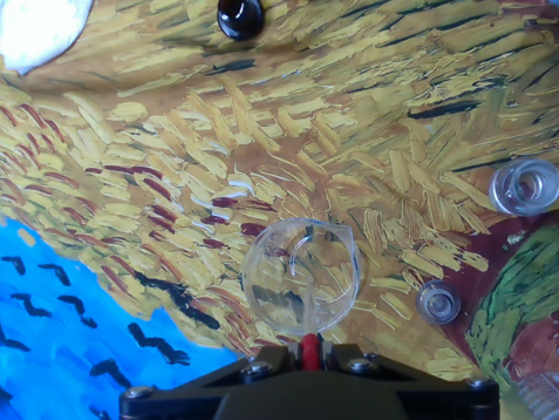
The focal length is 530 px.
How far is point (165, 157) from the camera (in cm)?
51.0
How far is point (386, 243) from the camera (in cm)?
47.8
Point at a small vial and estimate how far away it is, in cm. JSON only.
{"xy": [527, 182], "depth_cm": 39.8}
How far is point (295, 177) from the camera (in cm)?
49.2
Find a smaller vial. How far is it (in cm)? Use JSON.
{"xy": [438, 303], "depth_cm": 46.6}
